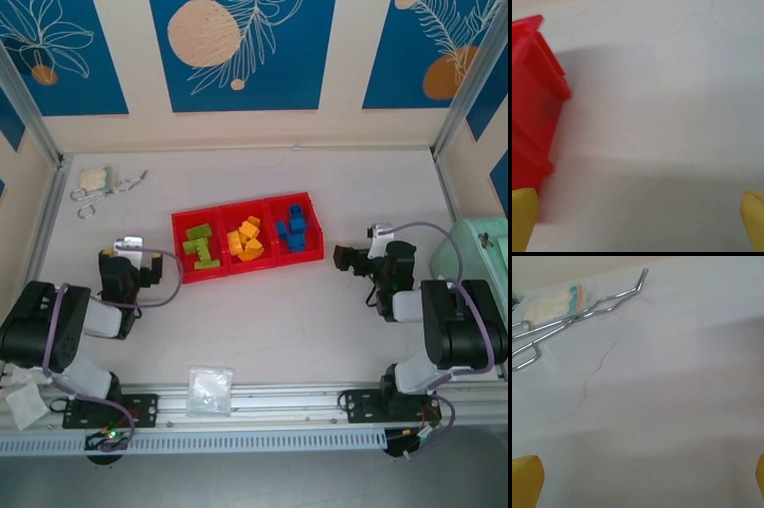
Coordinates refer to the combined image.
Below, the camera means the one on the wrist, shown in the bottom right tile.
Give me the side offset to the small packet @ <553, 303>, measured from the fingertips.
0.150 m left.
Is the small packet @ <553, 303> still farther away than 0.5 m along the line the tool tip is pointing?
No.
